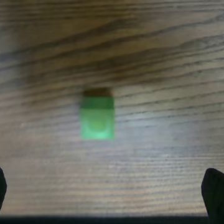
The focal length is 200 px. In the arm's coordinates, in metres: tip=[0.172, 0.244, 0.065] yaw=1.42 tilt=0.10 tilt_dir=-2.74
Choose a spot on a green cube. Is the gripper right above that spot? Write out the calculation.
Green cube: at (97, 118)
Where the gripper would land: (109, 124)
Gap right in the image ≈ -0.009 m
Gap up in the image ≈ 0.005 m
Image right, in the arm's axes = (cos(yaw), sin(yaw)) = (cos(1.42), sin(1.42)) = (0.150, 0.989)
Image up, in the arm's axes = (-sin(yaw), cos(yaw)) = (-0.989, 0.150)
Move = gap right × image right + gap up × image up = -0.009 × (0.150, 0.989) + 0.005 × (-0.989, 0.150) = (-0.006, -0.008) m
New position = tip + move = (0.172, 0.244) + (-0.006, -0.008) = (0.166, 0.236) m
Distance to move = √((-0.006)² + (-0.008)²) = 0.010 m
Lined up (within 0.02 m)? 0.010 < 0.02, so yes
